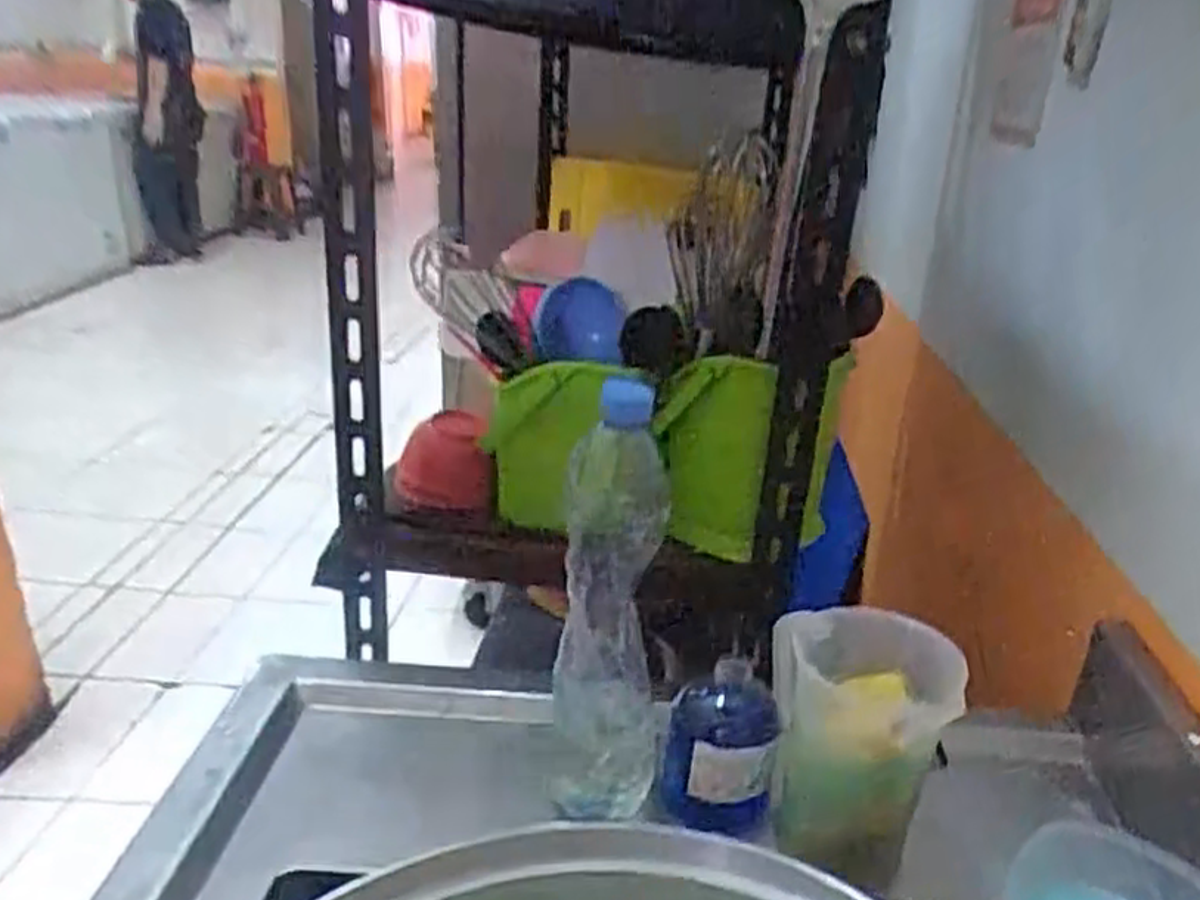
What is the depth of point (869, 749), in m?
0.665
